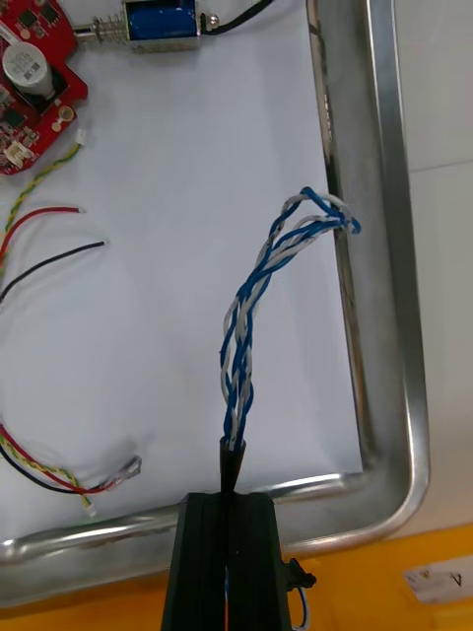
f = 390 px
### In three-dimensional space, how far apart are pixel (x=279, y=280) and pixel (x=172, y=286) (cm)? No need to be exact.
5 centimeters

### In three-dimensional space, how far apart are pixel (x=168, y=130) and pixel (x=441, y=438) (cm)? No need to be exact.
22 centimeters

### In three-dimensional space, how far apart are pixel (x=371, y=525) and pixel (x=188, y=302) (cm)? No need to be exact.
15 centimeters

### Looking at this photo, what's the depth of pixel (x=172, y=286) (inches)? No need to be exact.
7 inches

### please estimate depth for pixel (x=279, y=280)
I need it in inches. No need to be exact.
8 inches

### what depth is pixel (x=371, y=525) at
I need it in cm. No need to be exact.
19 centimeters

